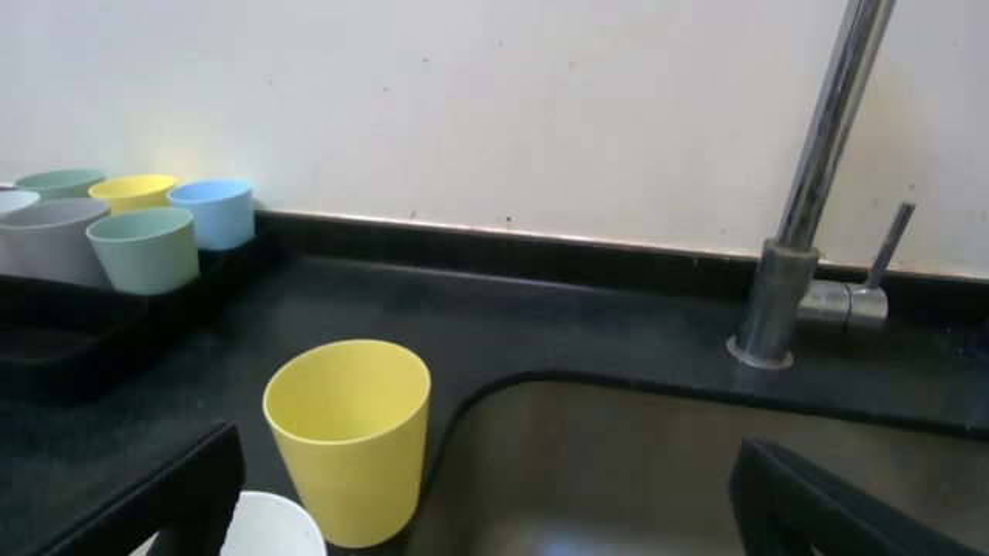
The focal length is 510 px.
[request] Someone told to hand over the right one of the yellow cup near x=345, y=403 and the faucet, as seen in this photo, gives the yellow cup. Was that wrong?
[A] yes
[B] no
[reply] A
[request] Listing the yellow cup and the faucet by position from left to right, someone accidentally reversed the order. Which ended up last, the faucet or the yellow cup?
[A] the faucet
[B] the yellow cup
[reply] B
[request] Rejecting the object shown lower in the frame, which of the faucet or the yellow cup would be chosen?
[A] the faucet
[B] the yellow cup
[reply] A
[request] Which of the yellow cup or the faucet survives longer if the picture is cropped upward from its bottom?
[A] the yellow cup
[B] the faucet
[reply] B
